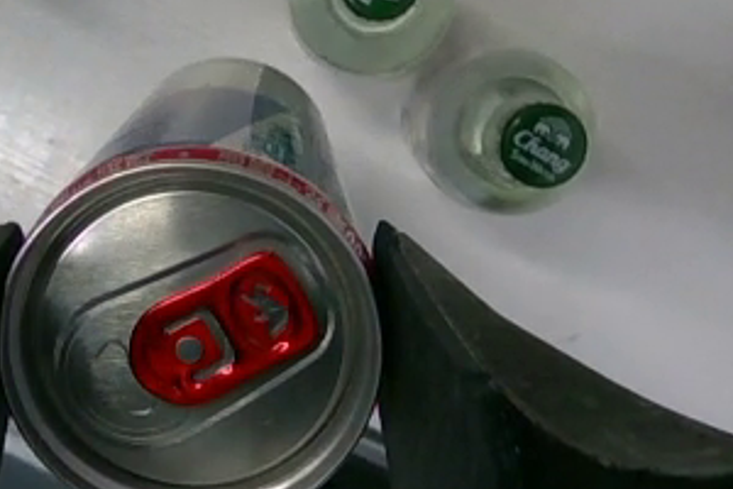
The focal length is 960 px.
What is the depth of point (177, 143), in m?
0.13
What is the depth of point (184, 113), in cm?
16.1
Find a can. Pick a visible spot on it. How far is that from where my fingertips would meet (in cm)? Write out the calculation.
Where the fingertips would meet: pixel (194, 249), depth ≈ 14.9 cm
Can: pixel (191, 316), depth ≈ 12.7 cm
Forward = object depth - fingertip depth = 12.7 - 14.9 = -2.2 cm
Right of the fingertips ≈ 0.0 cm
Down from the fingertips ≈ 0.6 cm
Distance = √(forward² + right² + down²) = √((-2.2)² + 0.0² + 0.6²) = 2.3 cm
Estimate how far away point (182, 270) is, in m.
0.13
